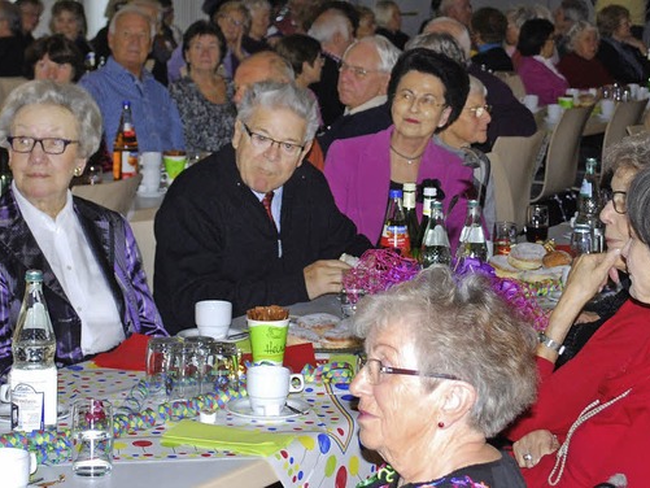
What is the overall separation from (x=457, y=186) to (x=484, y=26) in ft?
19.2

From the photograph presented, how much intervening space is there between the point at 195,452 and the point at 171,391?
0.35 metres

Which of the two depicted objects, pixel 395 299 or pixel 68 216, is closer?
pixel 395 299

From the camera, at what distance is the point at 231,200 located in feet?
12.6

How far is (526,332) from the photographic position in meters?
2.13

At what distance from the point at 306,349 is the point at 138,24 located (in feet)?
14.9

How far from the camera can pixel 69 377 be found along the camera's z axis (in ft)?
9.59

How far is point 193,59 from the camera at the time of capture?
7.43 meters

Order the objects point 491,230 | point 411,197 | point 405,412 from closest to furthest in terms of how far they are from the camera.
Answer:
point 405,412 → point 411,197 → point 491,230

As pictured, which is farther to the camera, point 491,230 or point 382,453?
point 491,230

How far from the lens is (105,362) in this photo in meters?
3.05

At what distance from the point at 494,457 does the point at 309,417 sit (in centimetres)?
71

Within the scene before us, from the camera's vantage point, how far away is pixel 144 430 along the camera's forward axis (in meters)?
2.56

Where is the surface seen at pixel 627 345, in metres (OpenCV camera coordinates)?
(0.70, 0.23, 2.93)

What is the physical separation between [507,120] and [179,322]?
152 inches

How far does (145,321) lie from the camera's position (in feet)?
11.7

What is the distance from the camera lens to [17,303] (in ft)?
10.3

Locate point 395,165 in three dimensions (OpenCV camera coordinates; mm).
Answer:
(261, -293, 4762)

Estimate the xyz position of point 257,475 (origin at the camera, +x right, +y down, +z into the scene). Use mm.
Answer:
(-127, 435, 2401)

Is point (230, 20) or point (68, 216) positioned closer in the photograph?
point (68, 216)

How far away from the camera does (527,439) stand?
304 cm

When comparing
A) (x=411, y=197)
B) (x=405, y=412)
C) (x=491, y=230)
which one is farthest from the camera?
(x=491, y=230)

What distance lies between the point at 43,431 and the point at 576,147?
5924 millimetres
